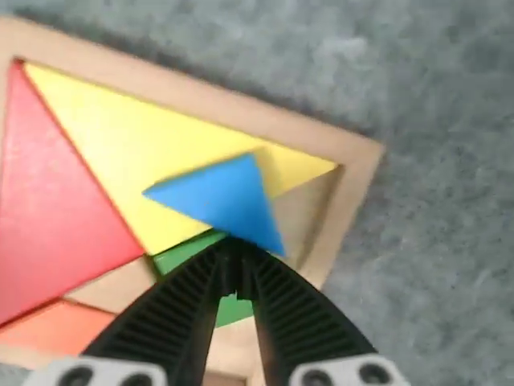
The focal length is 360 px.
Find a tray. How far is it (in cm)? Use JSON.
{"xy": [309, 213], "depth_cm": 12.3}
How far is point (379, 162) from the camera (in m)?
0.126
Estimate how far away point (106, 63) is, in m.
0.106
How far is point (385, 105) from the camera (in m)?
0.119
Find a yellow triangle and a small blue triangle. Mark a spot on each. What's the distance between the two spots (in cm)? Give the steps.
Yellow triangle: at (136, 136), depth ≈ 11.2 cm
Small blue triangle: at (218, 196), depth ≈ 11.4 cm
Offset in the image plane ≈ 3.1 cm
Depth offset = 11.4 − 11.2 = 0.2 cm
Total distance = √(offset in the image plane² + depth offset²) = √(3.1² + 0.2²) = 3.1 cm
